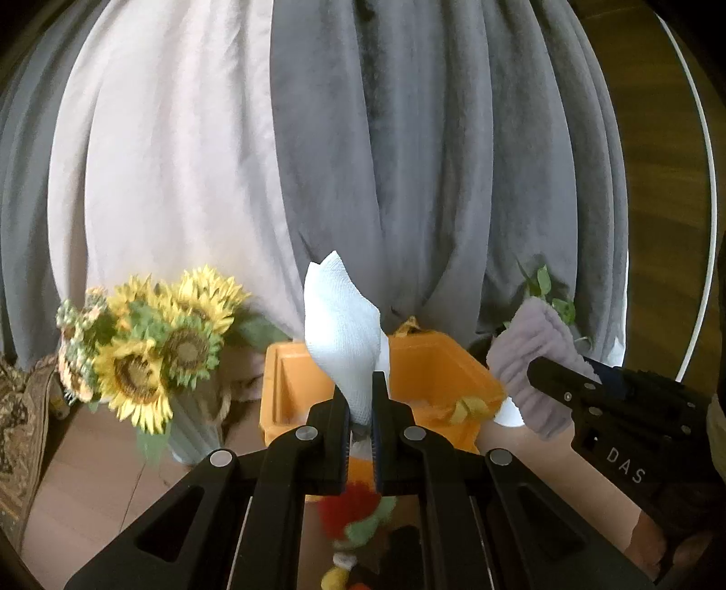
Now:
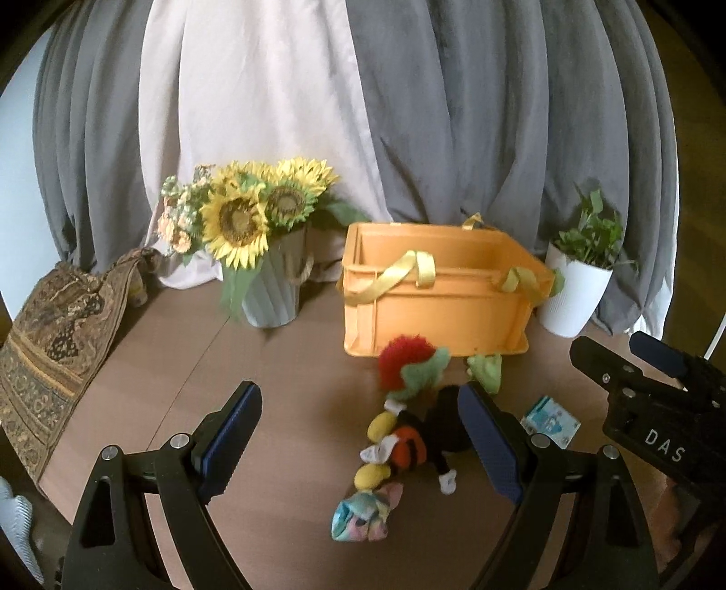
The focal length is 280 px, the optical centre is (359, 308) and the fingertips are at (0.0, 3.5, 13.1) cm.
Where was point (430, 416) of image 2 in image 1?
[384, 567]
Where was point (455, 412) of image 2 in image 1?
[410, 563]
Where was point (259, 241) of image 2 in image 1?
[161, 404]
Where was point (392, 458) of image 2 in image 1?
out of view
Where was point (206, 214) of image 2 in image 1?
[98, 369]
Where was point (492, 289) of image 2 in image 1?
[439, 424]
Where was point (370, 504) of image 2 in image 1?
out of view
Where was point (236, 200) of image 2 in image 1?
[128, 356]
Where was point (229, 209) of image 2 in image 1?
[123, 362]
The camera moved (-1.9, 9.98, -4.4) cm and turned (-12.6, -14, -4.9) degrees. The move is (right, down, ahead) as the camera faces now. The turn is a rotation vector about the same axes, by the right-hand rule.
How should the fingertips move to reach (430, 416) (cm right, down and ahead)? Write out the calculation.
Same point in image 1: (384, 567)
Lens distortion: too large to triangulate
Depth by eye: about 26.1 cm
Right of the camera: about 7.2 cm
Down from the camera: about 11.0 cm
Offset = (right, down, depth) - fingertips = (7.2, 11.0, 26.1) - (0.0, 3.5, 13.1) = (7.2, 7.5, 13.0) cm
Between the fingers? no
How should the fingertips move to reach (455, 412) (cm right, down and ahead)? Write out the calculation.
Same point in image 1: (410, 563)
Lens distortion: too large to triangulate
Depth by eye: about 25.8 cm
Right of the camera: about 9.8 cm
Down from the camera: about 10.6 cm
Offset = (right, down, depth) - fingertips = (9.8, 10.6, 25.8) - (0.0, 3.5, 13.1) = (9.8, 7.1, 12.7) cm
Between the fingers? no
